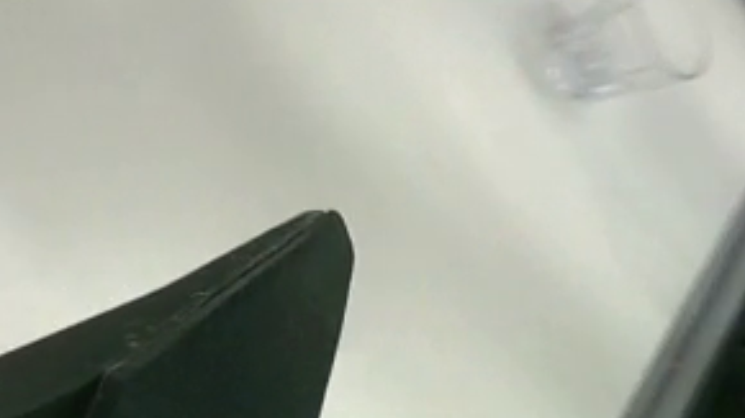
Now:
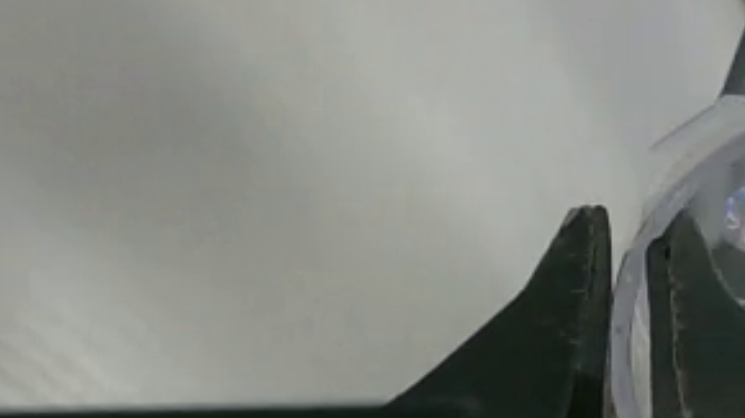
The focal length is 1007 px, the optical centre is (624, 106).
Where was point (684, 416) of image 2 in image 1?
on the gripper
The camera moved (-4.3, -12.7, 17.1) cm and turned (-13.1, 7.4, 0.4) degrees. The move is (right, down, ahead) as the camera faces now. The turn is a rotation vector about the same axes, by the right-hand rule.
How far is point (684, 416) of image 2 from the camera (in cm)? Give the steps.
In image 1: it moves with the camera, so can't triangulate
Depth ≈ 7.4 cm
